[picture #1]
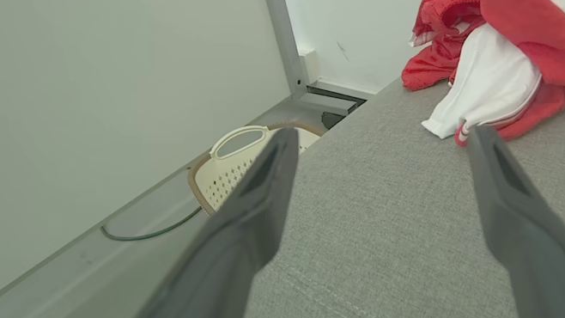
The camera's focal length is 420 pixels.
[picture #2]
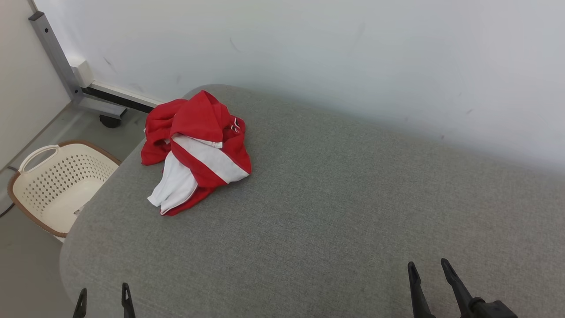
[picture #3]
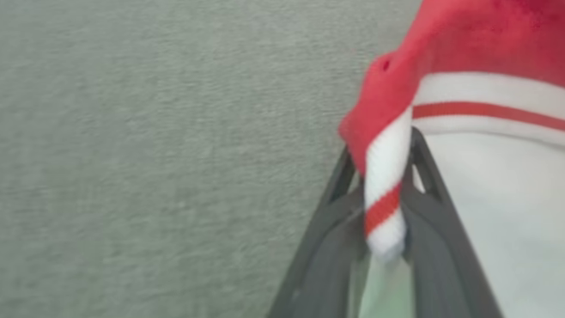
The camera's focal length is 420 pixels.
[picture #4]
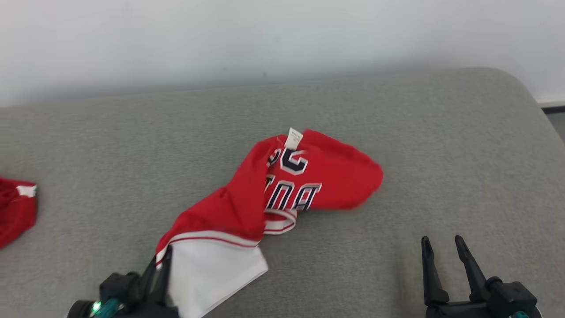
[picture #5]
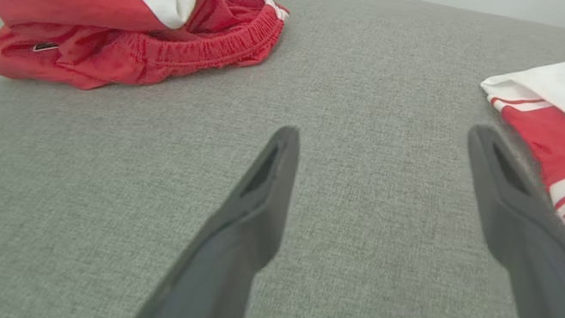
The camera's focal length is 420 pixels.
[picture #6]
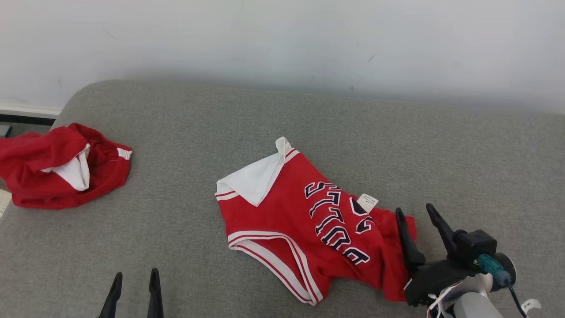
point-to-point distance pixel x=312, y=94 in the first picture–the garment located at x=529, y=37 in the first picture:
0.85 metres.
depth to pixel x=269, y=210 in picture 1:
0.09 metres.
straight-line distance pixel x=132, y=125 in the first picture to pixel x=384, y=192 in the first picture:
0.64 metres.
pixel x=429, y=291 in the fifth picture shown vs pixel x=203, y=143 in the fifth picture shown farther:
Pixel x=203, y=143 in the fifth picture shown.
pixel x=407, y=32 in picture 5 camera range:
0.36 metres.
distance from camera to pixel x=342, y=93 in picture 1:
1.13 metres.
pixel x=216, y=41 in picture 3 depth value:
0.21 metres.
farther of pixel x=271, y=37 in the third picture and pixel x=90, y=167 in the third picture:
Pixel x=271, y=37 in the third picture.
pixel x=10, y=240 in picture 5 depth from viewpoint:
0.23 metres.
